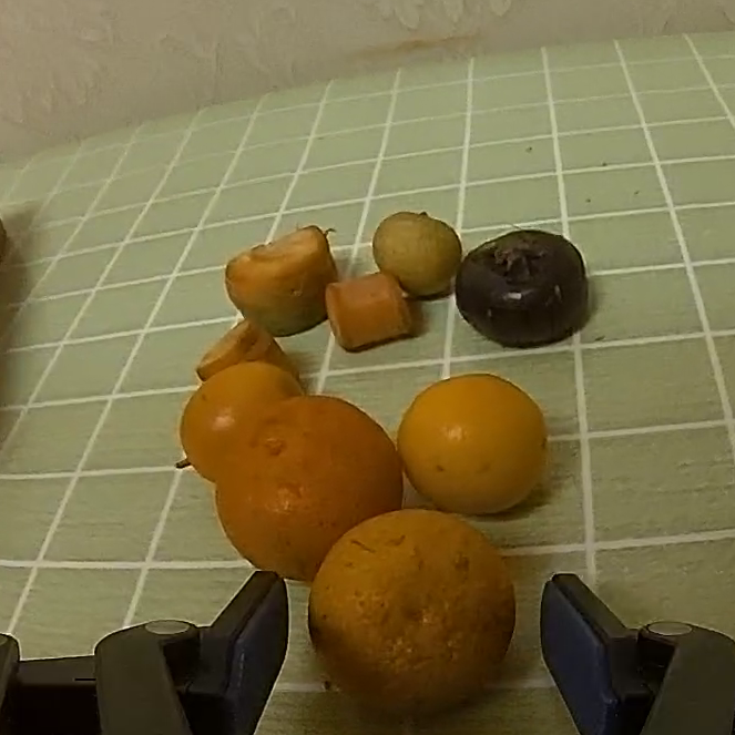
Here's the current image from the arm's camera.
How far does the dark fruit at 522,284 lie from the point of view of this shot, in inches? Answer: 9.1
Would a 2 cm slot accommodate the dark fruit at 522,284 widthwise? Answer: No
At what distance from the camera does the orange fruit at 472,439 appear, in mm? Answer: 181
